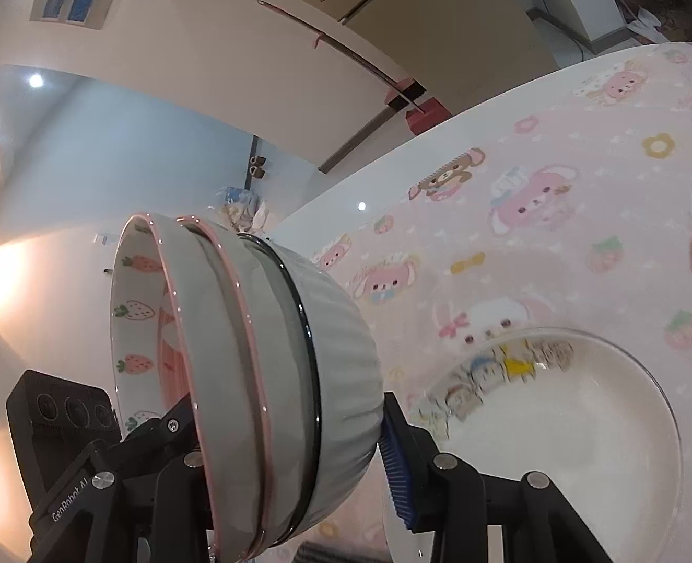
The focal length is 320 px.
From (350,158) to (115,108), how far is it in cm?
250.9

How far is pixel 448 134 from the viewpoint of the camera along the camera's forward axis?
298 millimetres

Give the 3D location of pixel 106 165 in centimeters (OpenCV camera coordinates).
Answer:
(-203.8, -109.3, 210.0)

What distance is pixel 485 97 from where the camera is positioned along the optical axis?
959 mm

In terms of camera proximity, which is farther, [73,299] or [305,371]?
[73,299]

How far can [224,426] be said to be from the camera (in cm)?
6.2

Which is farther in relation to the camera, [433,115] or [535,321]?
[433,115]

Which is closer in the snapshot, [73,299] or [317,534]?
[317,534]

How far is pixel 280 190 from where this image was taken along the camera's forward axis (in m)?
2.59

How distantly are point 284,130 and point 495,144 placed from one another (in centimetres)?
163.3

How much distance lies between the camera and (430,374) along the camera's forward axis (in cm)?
24.0

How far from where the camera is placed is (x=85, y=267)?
1822 millimetres

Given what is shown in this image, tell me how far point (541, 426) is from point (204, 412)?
0.607 feet

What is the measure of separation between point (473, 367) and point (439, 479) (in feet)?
0.52

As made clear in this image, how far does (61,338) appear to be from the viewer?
61.92 inches

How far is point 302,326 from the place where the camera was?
0.282ft

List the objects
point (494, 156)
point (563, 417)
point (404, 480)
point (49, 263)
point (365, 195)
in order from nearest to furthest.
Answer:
1. point (404, 480)
2. point (563, 417)
3. point (494, 156)
4. point (365, 195)
5. point (49, 263)

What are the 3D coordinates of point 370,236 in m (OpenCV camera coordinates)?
(0.027, -0.050, 0.350)

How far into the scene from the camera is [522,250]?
211 mm

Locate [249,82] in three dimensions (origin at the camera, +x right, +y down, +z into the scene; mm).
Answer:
(-446, -1008, 1327)

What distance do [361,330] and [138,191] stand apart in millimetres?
2903

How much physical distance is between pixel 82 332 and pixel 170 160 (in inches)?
68.53

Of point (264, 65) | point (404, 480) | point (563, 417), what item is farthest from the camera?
point (264, 65)
